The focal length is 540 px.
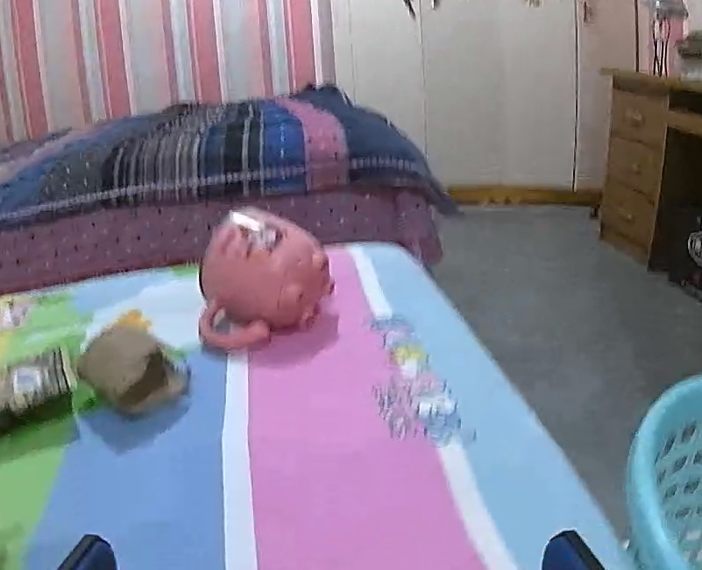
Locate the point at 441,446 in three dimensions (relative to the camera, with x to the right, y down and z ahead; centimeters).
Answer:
(4.5, 7.9, 25.7)

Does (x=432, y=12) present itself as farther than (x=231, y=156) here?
Yes

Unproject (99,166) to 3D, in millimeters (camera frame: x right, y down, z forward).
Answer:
(-550, -282, 1097)

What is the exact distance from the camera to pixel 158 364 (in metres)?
0.316

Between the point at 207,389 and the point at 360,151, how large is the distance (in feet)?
2.831

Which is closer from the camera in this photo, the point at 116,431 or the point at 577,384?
the point at 116,431

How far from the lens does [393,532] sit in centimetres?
20.9

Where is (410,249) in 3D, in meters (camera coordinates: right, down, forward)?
(0.123, -0.076, 1.123)

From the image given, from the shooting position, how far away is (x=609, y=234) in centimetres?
211.2

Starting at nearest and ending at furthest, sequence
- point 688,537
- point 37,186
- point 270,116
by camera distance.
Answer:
point 688,537 < point 37,186 < point 270,116

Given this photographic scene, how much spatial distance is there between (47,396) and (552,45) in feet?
8.872

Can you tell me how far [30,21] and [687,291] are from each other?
11.466 feet

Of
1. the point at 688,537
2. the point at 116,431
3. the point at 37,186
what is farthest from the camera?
the point at 37,186

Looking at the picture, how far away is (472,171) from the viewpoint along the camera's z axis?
2568 mm

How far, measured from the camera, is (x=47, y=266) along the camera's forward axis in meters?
1.070

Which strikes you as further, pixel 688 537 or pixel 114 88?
pixel 114 88

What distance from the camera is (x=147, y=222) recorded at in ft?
3.530

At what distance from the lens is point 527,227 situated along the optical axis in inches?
89.25

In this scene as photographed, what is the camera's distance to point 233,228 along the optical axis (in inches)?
14.32

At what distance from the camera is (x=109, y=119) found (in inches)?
106.79

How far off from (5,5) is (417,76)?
2.398 meters

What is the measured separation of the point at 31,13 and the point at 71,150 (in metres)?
2.022

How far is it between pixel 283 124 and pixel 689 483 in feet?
3.576
